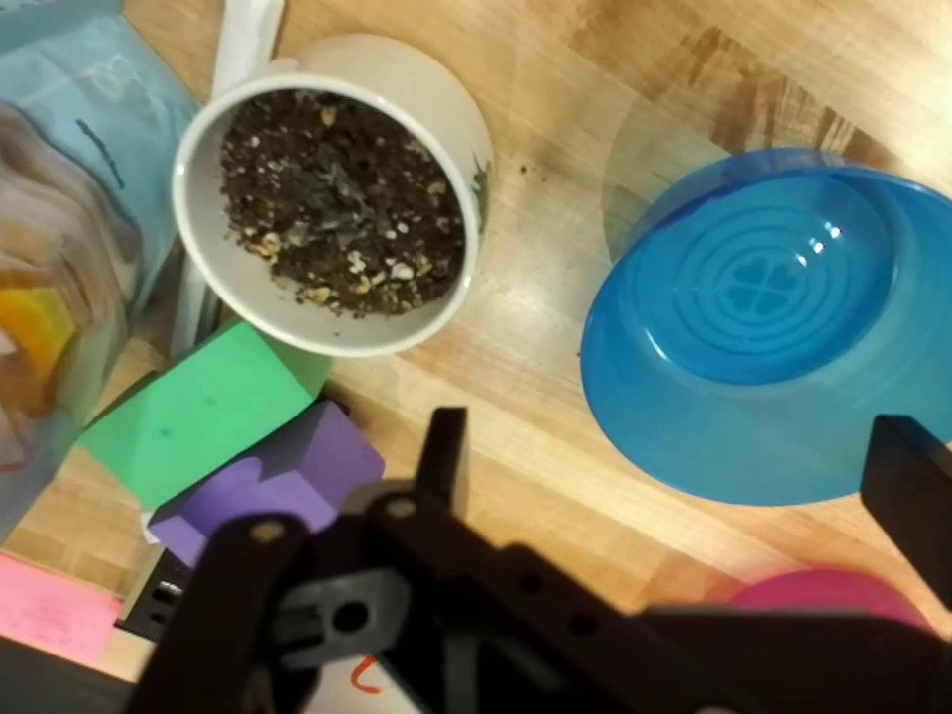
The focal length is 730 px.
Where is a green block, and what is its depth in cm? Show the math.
Position in the image: (203, 412)
Opposite edges: (177, 361), (241, 452)
Apparent size = √((241 − 177)² + (452 − 361)²) = 111 px
Actual size ≈ 3.9 cm
Depth = focal length × actual size / apparent size = 730 × 3.9 / 111 = 25.6 cm
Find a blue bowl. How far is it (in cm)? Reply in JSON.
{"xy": [793, 426], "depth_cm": 27.3}
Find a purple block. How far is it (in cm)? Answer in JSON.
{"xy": [273, 477], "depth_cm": 25.2}
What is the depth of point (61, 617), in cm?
41.7
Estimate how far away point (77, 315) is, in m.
0.183
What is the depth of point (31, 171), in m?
0.173
